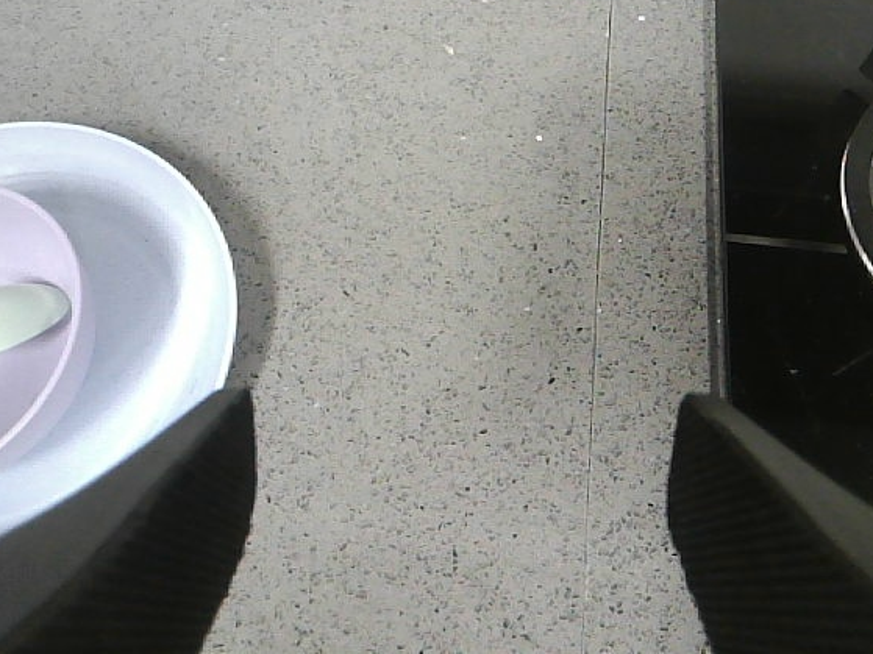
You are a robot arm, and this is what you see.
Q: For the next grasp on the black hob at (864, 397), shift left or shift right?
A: right
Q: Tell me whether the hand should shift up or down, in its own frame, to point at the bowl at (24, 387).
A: down
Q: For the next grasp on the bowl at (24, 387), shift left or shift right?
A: left
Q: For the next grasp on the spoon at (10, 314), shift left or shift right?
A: left
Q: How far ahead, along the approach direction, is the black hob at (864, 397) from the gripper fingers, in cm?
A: 20.3cm
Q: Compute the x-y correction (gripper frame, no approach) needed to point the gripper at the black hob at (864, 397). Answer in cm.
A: right: 18.0cm, then down: 11.5cm
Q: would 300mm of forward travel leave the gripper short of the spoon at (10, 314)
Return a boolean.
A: false
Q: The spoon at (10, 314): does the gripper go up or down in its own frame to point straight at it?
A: down
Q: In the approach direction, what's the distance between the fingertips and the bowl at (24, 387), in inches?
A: 8.0in
